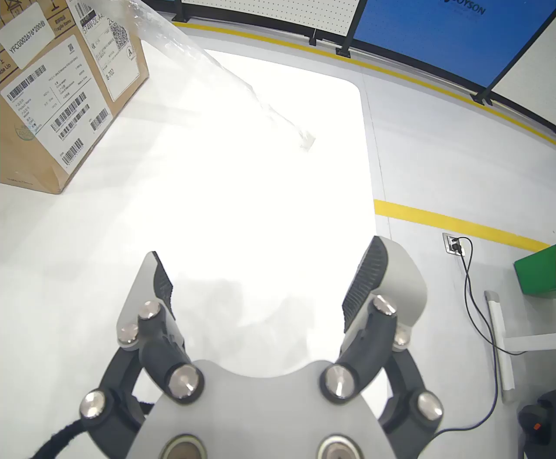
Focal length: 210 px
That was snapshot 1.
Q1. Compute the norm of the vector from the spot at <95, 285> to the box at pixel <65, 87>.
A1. Between the spot at <95, 285> and the box at pixel <65, 87>, the distance is 0.190 metres.

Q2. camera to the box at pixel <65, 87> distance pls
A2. Relative to the camera, the box at pixel <65, 87> sits at a depth of 0.179 metres.

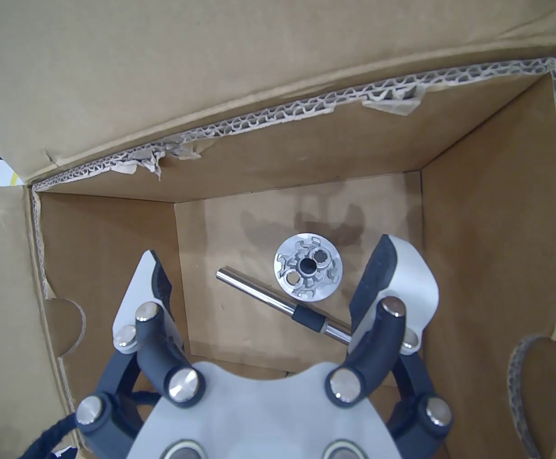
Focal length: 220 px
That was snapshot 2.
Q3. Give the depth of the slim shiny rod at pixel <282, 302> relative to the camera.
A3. The depth of the slim shiny rod at pixel <282, 302> is 0.241 metres.

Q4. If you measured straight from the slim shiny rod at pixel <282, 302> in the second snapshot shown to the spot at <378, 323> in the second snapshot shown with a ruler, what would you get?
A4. The straight-line distance between the slim shiny rod at pixel <282, 302> in the second snapshot shown and the spot at <378, 323> in the second snapshot shown is 0.180 metres.

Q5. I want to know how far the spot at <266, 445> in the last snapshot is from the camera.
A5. The spot at <266, 445> in the last snapshot lies at roughly 0.046 metres from the camera.

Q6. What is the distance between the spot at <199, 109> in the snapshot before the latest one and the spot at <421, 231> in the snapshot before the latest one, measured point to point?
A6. The Euclidean distance from the spot at <199, 109> in the snapshot before the latest one to the spot at <421, 231> in the snapshot before the latest one measures 1.183 metres.

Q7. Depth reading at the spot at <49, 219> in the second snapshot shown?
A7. The spot at <49, 219> in the second snapshot shown appears at a camera distance of 0.158 metres.

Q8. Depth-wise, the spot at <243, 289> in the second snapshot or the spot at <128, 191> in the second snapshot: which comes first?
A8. Comparing how far the spot at <243, 289> in the second snapshot and the spot at <128, 191> in the second snapshot are from the camera, the nearer is the spot at <128, 191> in the second snapshot.

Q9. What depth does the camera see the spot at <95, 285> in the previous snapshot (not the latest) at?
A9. The spot at <95, 285> in the previous snapshot (not the latest) is at a depth of 0.180 metres.

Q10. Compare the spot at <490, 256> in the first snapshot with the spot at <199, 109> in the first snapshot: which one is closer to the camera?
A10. Between the spot at <490, 256> in the first snapshot and the spot at <199, 109> in the first snapshot, the one closer to the camera is the spot at <199, 109> in the first snapshot.

